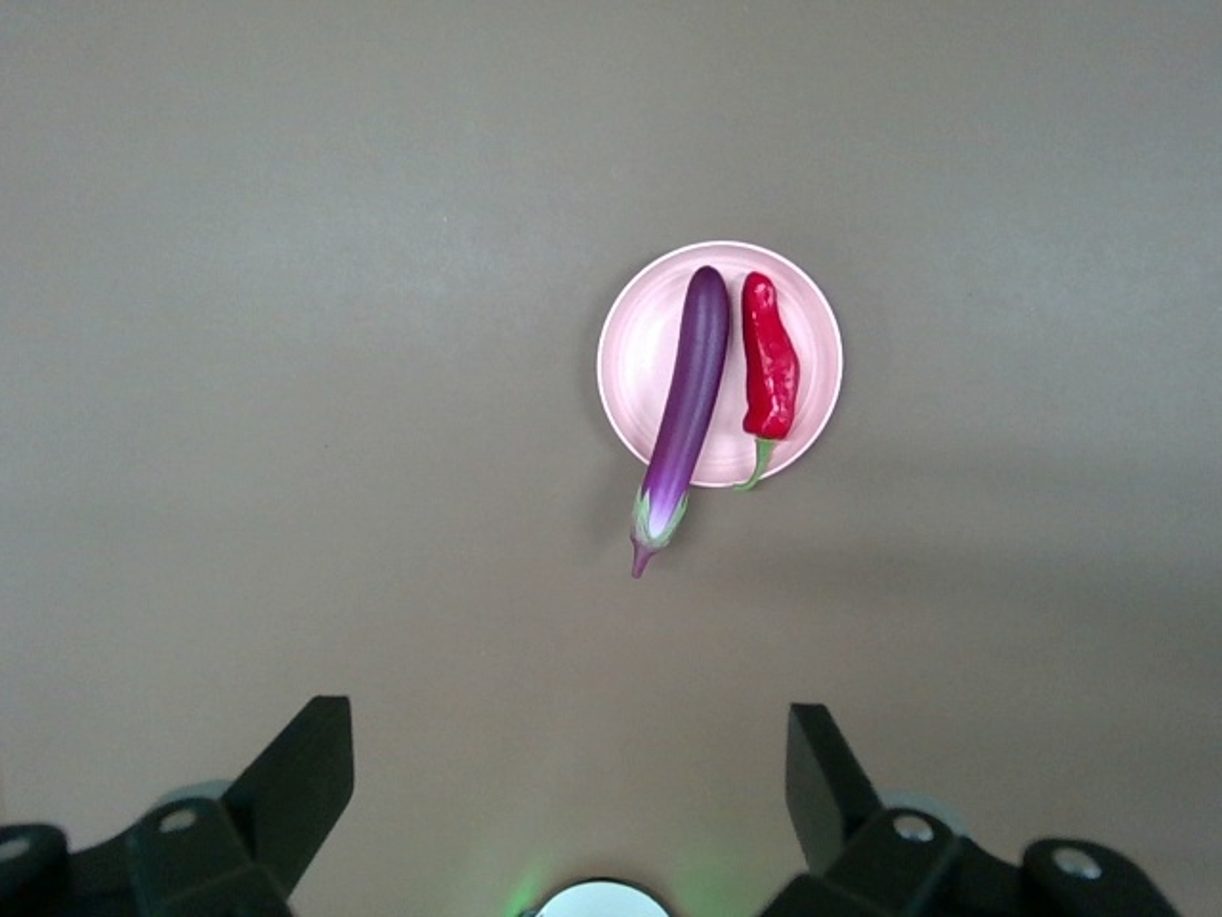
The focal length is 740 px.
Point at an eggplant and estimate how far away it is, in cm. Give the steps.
Position in the image: (688, 392)
Edges: (652, 552), (719, 274)
Span in the image = sqrt((719 - 652)^2 + (552 - 274)^2) = 286 px
True span ≈ 22.2 cm
Distance = focal length * true span / span in the image = 740 * 22.2 / 286 = 57.4 cm
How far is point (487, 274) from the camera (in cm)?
62.3
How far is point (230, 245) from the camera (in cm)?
62.9
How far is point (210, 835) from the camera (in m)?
0.101
